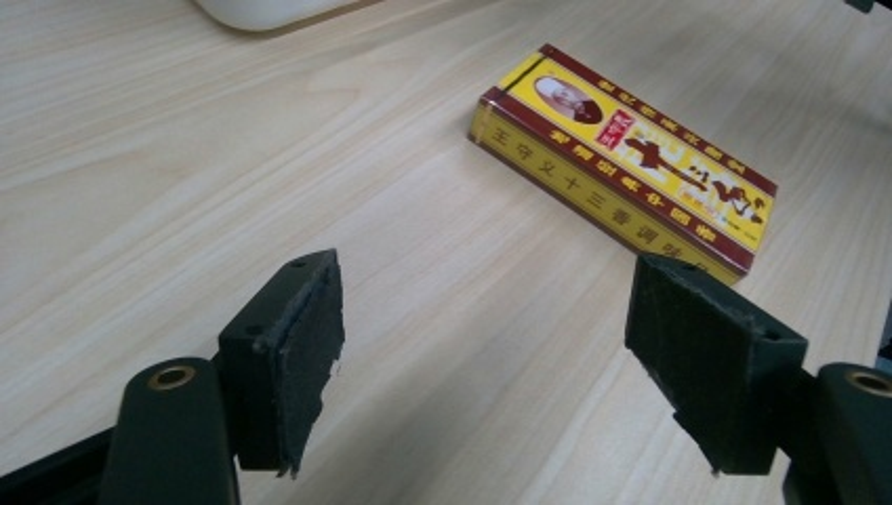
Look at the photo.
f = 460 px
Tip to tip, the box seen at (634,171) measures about 119 millimeters.
